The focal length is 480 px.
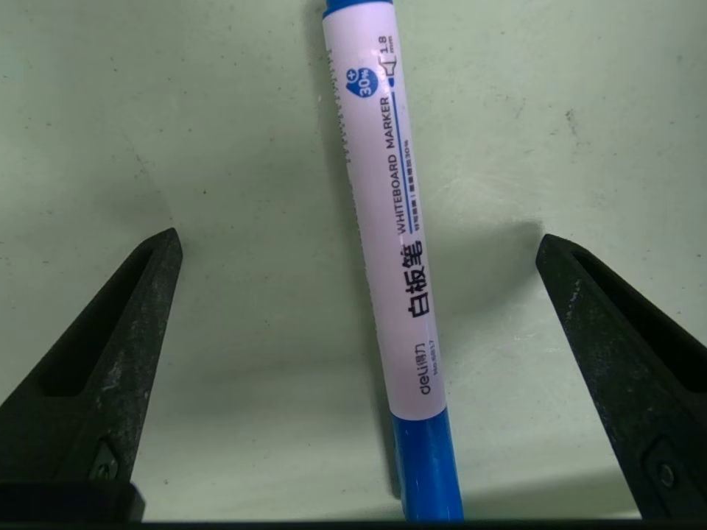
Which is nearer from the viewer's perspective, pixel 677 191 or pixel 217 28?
pixel 217 28

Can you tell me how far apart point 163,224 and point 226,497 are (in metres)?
0.086

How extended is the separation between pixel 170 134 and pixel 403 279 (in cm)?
6.8

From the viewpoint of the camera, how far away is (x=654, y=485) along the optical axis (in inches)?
3.24

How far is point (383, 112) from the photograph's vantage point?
0.104 m

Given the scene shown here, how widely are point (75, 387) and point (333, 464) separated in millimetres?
89

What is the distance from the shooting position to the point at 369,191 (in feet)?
0.359

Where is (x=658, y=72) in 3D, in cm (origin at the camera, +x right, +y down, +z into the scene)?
(7.6, -4.8, 12.4)

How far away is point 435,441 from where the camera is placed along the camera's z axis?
0.127 meters

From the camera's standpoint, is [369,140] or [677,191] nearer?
[369,140]

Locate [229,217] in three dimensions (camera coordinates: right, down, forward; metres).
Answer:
(-0.032, -0.012, 0.122)

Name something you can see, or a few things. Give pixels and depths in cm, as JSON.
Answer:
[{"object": "whiteboard marker", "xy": [389, 242], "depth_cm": 11.2}]

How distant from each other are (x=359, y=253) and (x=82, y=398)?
75mm

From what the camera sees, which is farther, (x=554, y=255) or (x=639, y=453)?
(x=554, y=255)

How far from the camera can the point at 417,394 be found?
123 millimetres

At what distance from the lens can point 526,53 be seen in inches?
4.70

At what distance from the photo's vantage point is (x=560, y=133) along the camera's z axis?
0.411 ft

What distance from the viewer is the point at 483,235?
0.130 meters
